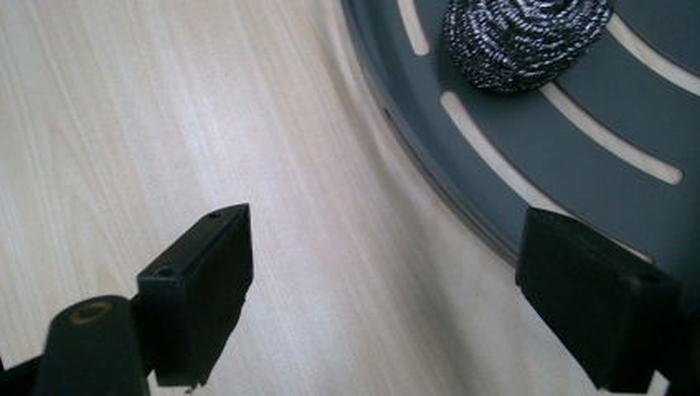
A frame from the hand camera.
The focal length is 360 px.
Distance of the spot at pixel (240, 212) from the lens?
about 0.091 m
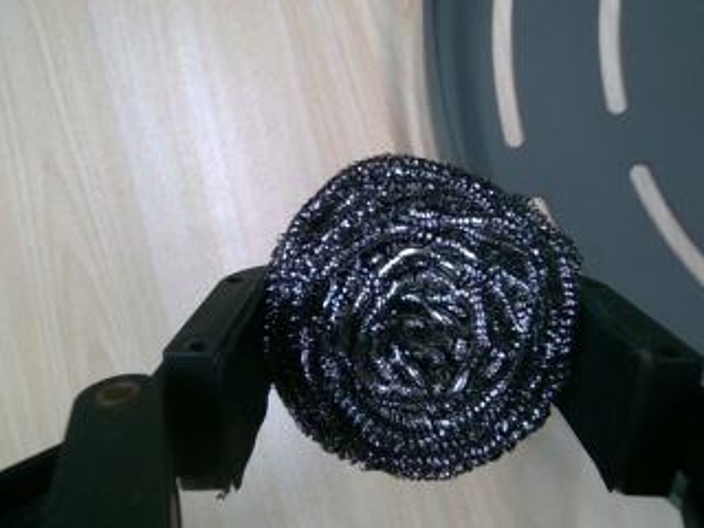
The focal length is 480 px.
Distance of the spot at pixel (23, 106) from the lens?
about 0.215 m
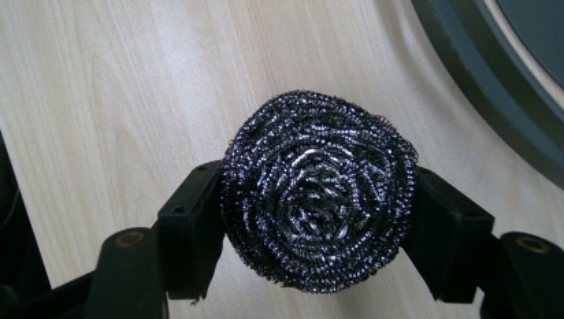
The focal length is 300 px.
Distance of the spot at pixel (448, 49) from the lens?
about 0.137 m
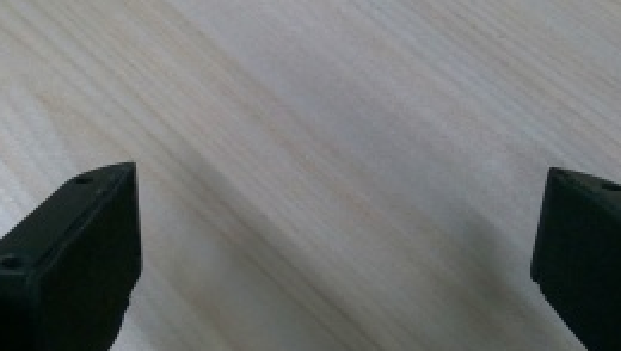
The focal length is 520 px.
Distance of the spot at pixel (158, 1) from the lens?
about 0.130 m
